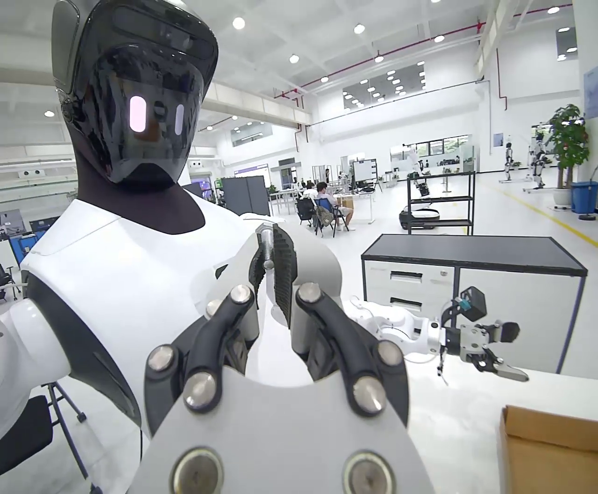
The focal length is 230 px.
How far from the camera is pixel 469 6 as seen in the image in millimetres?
4040

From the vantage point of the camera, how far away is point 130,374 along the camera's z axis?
0.220 metres

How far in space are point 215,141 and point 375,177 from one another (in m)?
4.939

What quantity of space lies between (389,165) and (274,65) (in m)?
4.117

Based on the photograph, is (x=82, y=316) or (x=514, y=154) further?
(x=514, y=154)

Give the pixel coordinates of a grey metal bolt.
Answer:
(267, 248)

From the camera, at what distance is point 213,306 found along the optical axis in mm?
85

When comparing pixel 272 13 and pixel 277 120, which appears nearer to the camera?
pixel 272 13

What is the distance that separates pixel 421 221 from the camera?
12.678 feet

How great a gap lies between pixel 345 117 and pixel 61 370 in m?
8.084

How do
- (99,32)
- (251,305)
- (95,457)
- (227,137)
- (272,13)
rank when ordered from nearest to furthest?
1. (251,305)
2. (99,32)
3. (95,457)
4. (272,13)
5. (227,137)

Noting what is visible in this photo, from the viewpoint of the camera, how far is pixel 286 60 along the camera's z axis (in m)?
5.285

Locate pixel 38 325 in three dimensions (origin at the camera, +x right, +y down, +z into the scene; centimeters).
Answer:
(-24.4, 8.7, 20.7)

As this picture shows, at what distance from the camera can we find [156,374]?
65mm

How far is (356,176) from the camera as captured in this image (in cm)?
672.0

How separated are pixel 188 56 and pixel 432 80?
25.573ft

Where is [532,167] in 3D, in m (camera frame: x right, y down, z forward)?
(5.673, -1.608, 4.777)

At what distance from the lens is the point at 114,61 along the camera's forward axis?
212 millimetres
